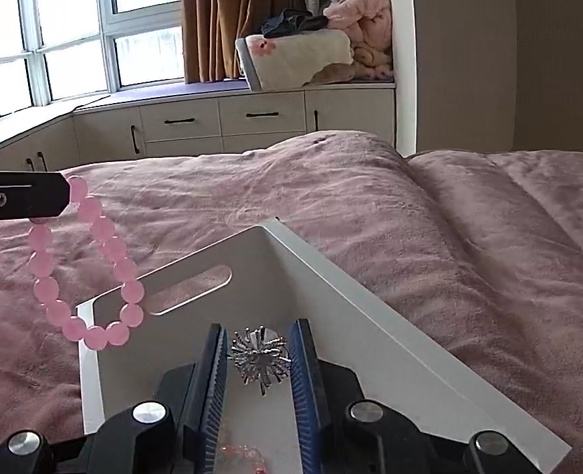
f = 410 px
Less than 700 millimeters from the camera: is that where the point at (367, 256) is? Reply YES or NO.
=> YES
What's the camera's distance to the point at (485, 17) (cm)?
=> 111.5 centimeters
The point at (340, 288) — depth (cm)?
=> 24.9 centimeters
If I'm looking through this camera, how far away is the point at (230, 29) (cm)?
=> 182.7 centimeters
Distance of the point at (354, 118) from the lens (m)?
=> 1.624 meters
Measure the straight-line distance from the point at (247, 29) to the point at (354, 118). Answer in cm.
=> 71.4 centimeters
